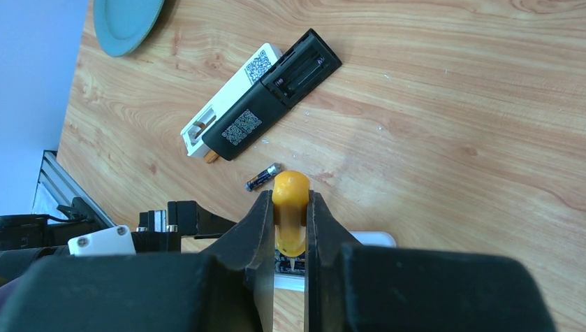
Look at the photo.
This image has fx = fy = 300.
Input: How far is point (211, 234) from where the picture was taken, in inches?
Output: Approx. 8.3 inches
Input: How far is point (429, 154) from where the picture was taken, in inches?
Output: Approx. 8.4 inches
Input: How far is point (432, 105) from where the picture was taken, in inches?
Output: Approx. 8.4 inches
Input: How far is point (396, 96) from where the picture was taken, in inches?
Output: Approx. 9.0 inches
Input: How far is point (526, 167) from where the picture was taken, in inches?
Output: Approx. 7.2 inches
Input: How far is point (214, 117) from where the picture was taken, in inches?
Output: Approx. 12.7 inches
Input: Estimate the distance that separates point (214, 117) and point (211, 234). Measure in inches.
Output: Approx. 6.0 inches
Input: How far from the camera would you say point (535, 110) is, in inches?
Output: Approx. 7.1 inches
